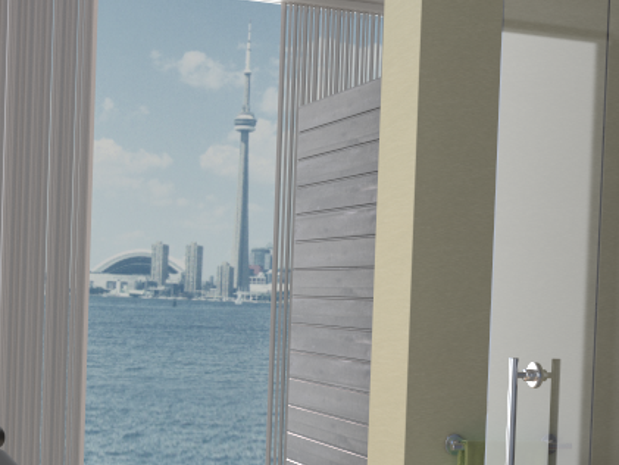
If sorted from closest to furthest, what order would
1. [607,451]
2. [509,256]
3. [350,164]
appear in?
[607,451]
[509,256]
[350,164]

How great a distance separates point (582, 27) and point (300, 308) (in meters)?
3.83

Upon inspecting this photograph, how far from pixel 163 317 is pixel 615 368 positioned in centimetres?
3461

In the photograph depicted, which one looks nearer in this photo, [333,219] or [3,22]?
[333,219]

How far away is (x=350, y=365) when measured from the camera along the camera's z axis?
536 centimetres

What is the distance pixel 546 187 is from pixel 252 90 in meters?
34.2

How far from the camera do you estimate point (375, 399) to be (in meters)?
2.90

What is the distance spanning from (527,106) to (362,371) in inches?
116

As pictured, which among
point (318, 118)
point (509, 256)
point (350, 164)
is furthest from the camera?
point (318, 118)

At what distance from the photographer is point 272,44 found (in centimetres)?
3622

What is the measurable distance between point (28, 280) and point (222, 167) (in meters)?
30.3

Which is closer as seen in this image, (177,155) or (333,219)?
(333,219)

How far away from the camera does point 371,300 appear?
5.20 meters

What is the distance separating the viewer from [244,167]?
36163 mm

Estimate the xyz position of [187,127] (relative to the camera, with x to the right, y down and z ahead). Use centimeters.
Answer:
(-337, -288, 3651)

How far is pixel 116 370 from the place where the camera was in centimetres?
3646

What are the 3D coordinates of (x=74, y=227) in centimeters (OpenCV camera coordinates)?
(-111, -2, 620)

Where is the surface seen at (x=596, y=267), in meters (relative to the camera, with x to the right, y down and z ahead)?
(0.47, 0.06, 2.15)

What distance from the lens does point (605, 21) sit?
2.17 m

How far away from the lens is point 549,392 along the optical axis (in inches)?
89.0

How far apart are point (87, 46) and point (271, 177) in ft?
97.6

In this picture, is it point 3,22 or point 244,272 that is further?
point 244,272

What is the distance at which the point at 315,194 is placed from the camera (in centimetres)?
586
